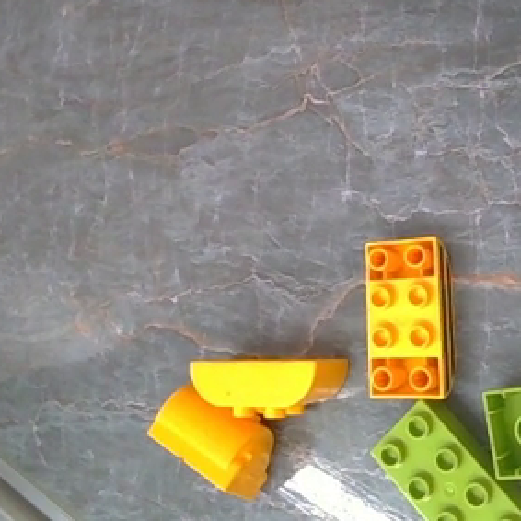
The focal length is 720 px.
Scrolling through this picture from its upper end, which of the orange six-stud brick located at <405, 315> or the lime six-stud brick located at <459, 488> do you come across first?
the orange six-stud brick
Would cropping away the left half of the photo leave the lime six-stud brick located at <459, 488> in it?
yes
